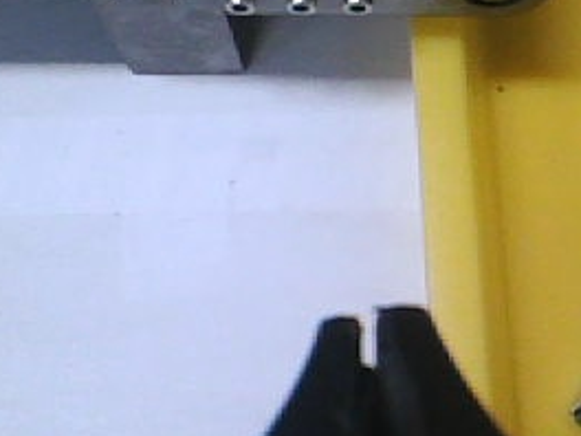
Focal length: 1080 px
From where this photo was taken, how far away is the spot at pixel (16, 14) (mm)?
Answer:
Roughly 332 mm
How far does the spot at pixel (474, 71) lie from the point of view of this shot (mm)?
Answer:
Roughly 290 mm
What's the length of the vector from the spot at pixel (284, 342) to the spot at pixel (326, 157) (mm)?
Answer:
Roughly 54 mm
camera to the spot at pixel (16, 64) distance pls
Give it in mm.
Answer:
Roughly 327 mm
